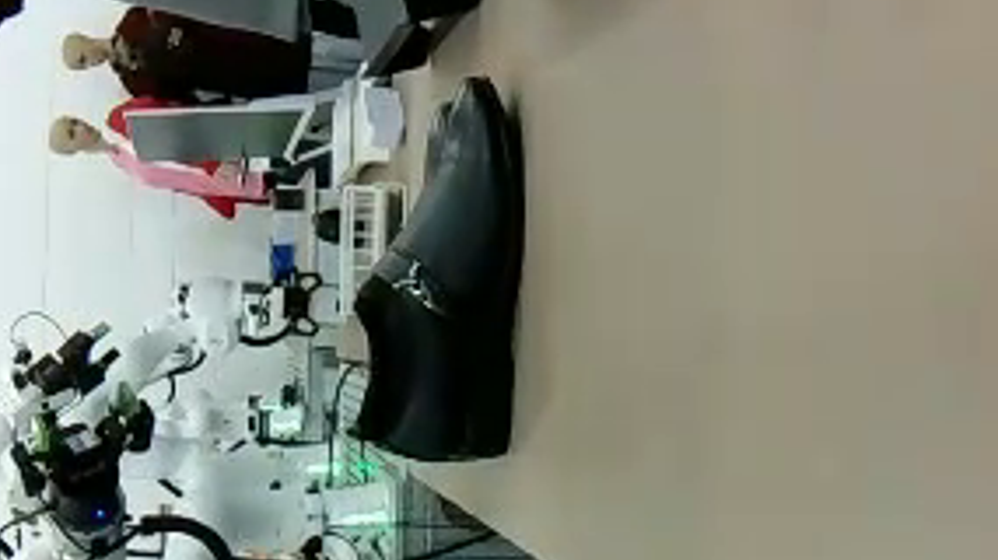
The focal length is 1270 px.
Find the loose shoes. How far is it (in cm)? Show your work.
Location: (432, 274)
Opposite edges: (427, 459), (452, 100)
Span in pixels = √((452 - 427)² + (459 - 100)²) = 360 px
Actual span ≈ 26.3 cm
Distance from the camera = focal length × actual span / span in pixels = 1270 × 26.3 / 360 = 92.8 cm
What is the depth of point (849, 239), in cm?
43.6
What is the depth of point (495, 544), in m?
2.218
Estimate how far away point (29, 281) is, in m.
4.862
